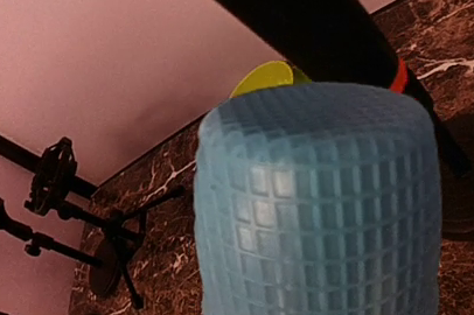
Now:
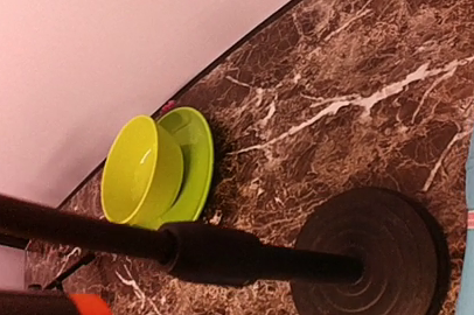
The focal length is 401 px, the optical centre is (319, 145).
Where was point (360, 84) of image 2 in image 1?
[465, 51]
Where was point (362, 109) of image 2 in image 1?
[467, 67]
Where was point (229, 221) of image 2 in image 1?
hidden
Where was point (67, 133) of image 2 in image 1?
[178, 81]
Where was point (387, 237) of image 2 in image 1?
out of view
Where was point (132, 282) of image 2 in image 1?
hidden
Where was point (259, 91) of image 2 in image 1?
hidden
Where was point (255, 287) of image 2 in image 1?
hidden
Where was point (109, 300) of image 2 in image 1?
hidden
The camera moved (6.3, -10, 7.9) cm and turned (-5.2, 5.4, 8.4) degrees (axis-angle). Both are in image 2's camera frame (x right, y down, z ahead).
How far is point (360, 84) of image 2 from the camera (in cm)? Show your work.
Same point in image 1: (465, 51)
Lens distortion: too large to triangulate
Estimated depth ~ 29.9 cm
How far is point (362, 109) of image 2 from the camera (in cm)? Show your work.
Same point in image 1: (467, 67)
Lens distortion: too large to triangulate
Estimated depth ~ 29.1 cm
